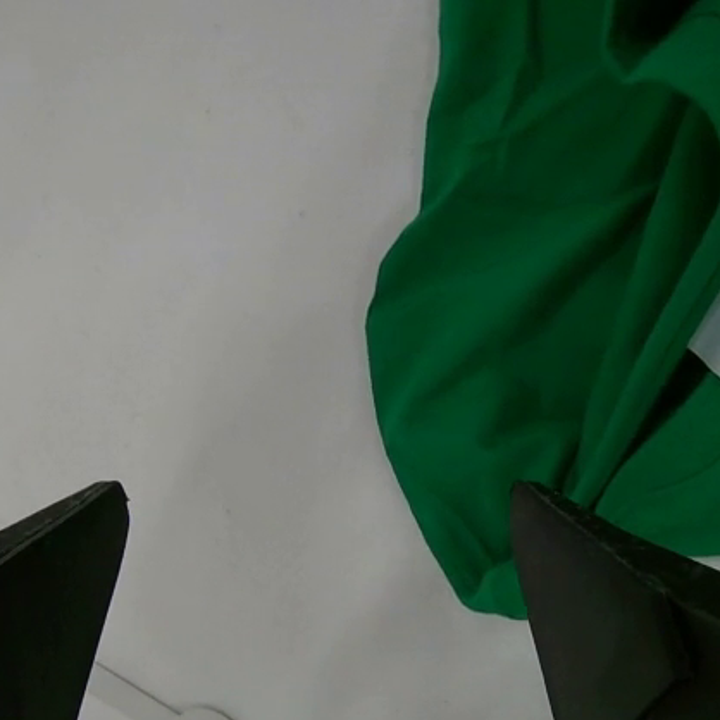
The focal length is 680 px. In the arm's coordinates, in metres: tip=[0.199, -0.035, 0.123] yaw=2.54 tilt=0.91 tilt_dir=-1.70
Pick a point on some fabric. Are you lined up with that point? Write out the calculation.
Fabric: at (619, 145)
Where the gripper would land if lowered vertically: (463, 444)
Gap right in the picture: about 0.044 m
Gap up in the picture: about 0.095 m
Picture right, in the arm's axes = (cos(yaw), sin(yaw)) = (cos(2.54), sin(2.54)) = (-0.824, 0.566)
Picture up, in the arm's axes = (-sin(yaw), cos(yaw)) = (-0.566, -0.824)
Move = gap right * picture right + gap up * picture up = 0.044 * (-0.824, 0.566) + 0.095 * (-0.566, -0.824) = (-0.090, -0.053) m
Goal = tip + move = (0.199, -0.035) + (-0.090, -0.053) = (0.109, -0.088) m
Length of the move = sqrt((-0.090)^2 + (-0.053)^2) = 0.104 m
Lined up (within 0.02 m)? 0.104 >= 0.02, so no
